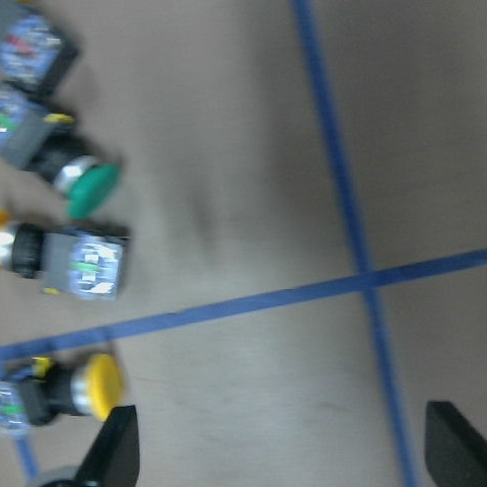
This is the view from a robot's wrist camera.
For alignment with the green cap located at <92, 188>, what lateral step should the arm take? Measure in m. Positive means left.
0.091

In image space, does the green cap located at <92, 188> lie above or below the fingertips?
above

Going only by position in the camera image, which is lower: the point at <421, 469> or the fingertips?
the point at <421, 469>

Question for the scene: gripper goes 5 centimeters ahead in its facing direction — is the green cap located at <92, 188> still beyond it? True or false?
true

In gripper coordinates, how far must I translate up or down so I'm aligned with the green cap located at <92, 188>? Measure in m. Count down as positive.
-0.077

